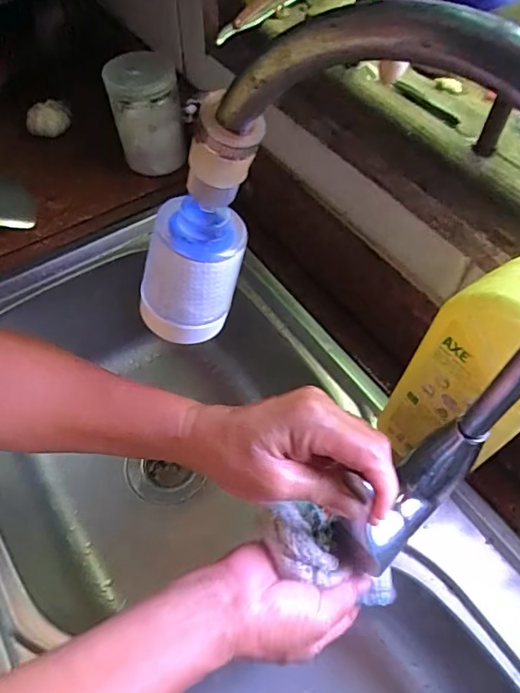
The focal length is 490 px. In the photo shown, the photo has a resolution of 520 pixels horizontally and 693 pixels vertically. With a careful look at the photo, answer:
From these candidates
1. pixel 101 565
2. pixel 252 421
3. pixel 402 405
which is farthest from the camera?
pixel 101 565

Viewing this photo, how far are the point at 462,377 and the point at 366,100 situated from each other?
0.810ft

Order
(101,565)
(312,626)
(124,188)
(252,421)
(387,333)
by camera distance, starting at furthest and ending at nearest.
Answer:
(124,188) > (101,565) > (387,333) > (312,626) > (252,421)

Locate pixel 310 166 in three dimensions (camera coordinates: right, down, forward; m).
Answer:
(0.050, -0.180, 0.484)

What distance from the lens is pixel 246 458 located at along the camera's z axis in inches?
10.42

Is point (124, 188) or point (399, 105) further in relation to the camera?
point (124, 188)

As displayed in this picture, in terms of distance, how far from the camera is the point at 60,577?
50.6 cm

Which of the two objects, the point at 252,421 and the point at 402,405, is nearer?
the point at 252,421

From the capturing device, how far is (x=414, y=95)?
38.8 centimetres

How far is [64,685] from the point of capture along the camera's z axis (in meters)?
0.26

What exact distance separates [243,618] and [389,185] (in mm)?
348

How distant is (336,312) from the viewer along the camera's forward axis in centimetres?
52.4

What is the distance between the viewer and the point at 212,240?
0.830ft

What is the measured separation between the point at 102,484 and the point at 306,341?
31.6 centimetres

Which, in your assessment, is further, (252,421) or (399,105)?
(399,105)

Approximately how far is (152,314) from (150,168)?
415 mm

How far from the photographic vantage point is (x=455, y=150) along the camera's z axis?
0.36 meters

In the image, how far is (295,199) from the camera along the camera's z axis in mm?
536

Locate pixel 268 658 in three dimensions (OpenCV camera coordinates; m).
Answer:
(0.005, 0.192, 0.298)

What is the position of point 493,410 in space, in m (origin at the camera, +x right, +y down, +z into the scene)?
(0.122, 0.033, 0.253)

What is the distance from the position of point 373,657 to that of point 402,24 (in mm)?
551

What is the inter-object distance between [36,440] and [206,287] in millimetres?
153

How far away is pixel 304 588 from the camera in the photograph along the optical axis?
0.32 meters
